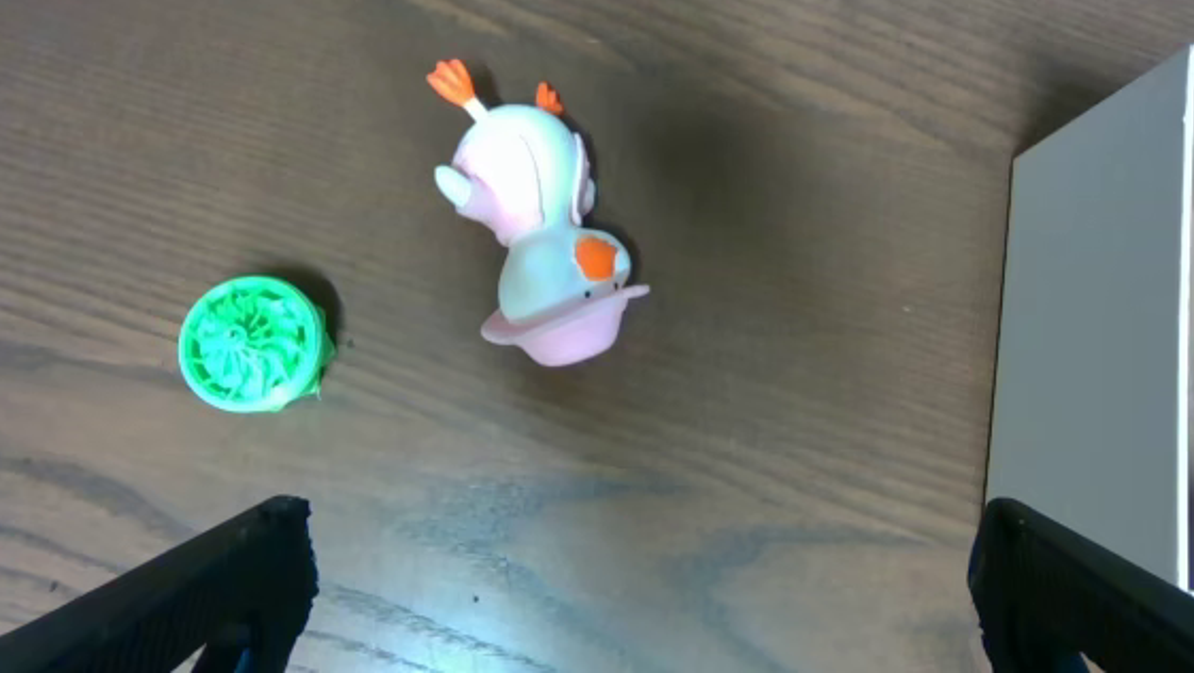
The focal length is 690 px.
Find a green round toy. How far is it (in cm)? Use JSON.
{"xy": [256, 350], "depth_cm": 25.7}
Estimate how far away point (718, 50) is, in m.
0.34
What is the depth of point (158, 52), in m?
0.31
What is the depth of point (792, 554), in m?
0.29
